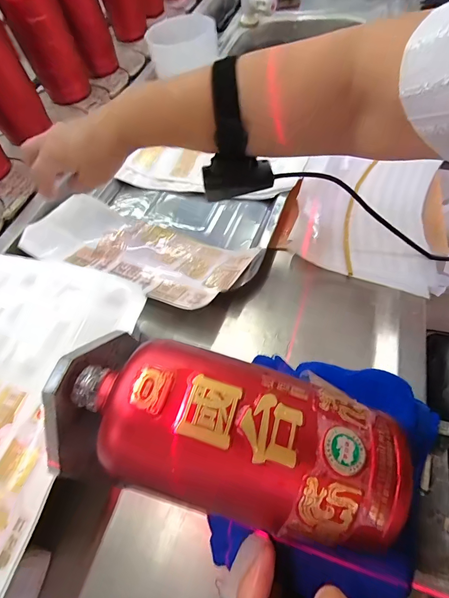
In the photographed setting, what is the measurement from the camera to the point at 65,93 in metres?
0.59

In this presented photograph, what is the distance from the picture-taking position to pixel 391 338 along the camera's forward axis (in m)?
0.32

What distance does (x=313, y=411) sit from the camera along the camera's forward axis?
0.583 ft

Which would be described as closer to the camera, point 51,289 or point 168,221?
point 51,289

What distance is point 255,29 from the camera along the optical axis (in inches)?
30.81

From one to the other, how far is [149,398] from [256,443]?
0.06 m

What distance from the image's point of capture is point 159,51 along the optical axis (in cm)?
54.1

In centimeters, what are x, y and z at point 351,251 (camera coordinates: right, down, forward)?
(14.0, -5.2, 35.4)

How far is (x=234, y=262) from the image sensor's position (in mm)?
365

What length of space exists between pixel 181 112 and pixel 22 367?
9.85 inches

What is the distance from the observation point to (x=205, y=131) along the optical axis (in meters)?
0.28

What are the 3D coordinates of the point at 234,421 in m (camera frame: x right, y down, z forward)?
(0.005, 0.062, 0.167)

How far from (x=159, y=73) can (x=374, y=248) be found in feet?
1.63

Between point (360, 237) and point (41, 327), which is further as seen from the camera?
point (360, 237)

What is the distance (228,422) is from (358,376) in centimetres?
14.1

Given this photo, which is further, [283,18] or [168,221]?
[283,18]

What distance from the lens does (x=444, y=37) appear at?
0.17 metres

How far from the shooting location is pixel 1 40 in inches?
17.98

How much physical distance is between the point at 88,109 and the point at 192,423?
61.0 centimetres

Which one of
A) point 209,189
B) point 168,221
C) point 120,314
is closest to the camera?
point 120,314

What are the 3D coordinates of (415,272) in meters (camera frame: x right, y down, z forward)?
(0.198, -0.027, 0.333)

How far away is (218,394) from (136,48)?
819mm

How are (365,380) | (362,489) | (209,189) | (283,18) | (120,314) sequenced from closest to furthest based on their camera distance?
(362,489)
(365,380)
(120,314)
(209,189)
(283,18)
